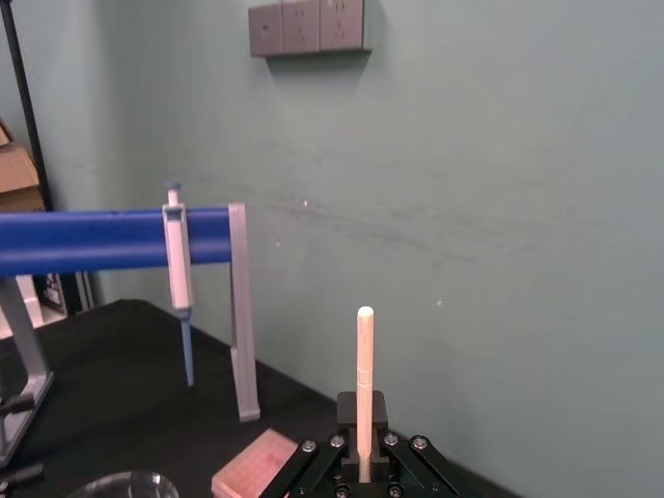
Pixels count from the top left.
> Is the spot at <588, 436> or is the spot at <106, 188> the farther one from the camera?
The spot at <106, 188>.
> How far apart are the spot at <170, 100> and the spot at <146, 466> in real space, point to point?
About 89.4 cm.
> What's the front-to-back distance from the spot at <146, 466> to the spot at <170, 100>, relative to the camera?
About 58.5 cm.
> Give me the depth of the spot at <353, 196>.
About 79.9 cm.
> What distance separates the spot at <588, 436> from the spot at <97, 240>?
About 77.0 cm.
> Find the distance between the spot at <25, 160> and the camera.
About 146.9 cm.
